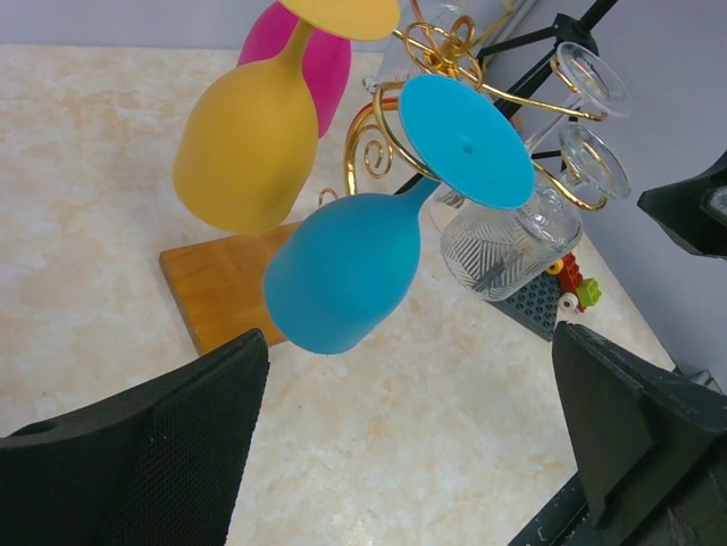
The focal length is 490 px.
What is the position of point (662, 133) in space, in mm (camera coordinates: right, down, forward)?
(495, -231, 759)

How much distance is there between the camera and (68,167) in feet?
1.669

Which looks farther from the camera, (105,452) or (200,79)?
(200,79)

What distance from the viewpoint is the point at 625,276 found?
0.876 metres

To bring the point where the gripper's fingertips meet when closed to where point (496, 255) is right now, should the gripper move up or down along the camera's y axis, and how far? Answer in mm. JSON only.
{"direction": "up", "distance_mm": 30}

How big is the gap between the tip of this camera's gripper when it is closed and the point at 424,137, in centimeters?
9.5

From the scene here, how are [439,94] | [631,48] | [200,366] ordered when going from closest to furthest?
[200,366], [439,94], [631,48]

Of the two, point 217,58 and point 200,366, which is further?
point 217,58

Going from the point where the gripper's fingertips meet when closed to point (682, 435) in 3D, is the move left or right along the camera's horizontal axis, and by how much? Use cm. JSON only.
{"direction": "right", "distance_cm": 3.5}

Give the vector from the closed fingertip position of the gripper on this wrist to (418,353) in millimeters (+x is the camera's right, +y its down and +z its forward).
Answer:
(50, 75, 426)

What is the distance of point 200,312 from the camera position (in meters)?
0.471

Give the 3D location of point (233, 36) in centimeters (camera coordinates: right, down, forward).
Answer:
(-17.1, -31.4, 67.0)

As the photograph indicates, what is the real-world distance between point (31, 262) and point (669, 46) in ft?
2.891

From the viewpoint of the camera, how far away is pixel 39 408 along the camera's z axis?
1.326ft

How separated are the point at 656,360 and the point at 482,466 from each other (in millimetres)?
423

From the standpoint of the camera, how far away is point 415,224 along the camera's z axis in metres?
0.267

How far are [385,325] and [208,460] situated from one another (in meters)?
0.471

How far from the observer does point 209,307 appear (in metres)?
0.477

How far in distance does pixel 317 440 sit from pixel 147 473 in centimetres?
41.5

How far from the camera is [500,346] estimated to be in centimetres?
63.3

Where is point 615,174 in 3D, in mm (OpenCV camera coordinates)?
(147, -57, 271)

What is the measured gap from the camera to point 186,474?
0.098m

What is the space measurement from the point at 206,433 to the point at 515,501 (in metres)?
0.521

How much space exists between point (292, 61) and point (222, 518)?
22.2 cm

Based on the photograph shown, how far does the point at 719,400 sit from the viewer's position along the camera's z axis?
3.26 inches

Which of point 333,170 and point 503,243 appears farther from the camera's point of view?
point 333,170

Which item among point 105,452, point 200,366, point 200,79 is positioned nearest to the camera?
point 105,452
